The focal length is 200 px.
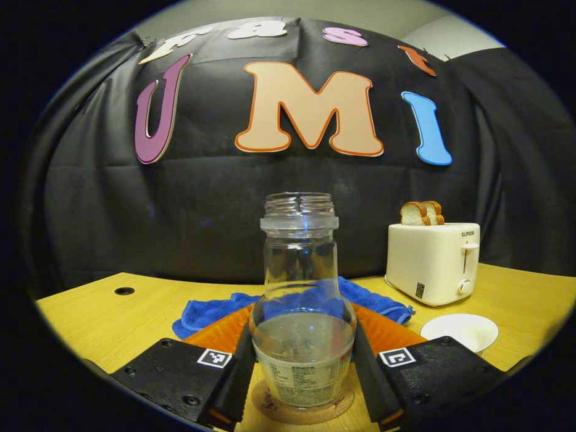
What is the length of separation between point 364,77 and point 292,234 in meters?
0.603

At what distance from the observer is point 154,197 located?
15.90 inches

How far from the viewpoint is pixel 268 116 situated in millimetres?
388

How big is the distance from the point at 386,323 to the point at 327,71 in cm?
60.7

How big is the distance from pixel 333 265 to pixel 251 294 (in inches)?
13.56

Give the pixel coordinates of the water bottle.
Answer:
(302, 313)

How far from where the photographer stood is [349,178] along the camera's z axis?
414 millimetres

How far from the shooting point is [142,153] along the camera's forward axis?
388 mm

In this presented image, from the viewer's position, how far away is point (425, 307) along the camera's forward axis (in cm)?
24.5

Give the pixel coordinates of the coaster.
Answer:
[304,407]

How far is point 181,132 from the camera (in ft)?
1.261

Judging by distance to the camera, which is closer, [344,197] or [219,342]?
[219,342]

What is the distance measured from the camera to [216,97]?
14.89 inches

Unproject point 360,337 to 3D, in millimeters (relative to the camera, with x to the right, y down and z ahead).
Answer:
(38, 76, 83)

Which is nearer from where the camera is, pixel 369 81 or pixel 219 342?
pixel 219 342

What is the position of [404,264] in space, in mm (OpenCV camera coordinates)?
(222, 106, 320)

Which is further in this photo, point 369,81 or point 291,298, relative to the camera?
point 369,81

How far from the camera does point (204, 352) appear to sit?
0.213ft

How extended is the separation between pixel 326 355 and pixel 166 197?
468 mm
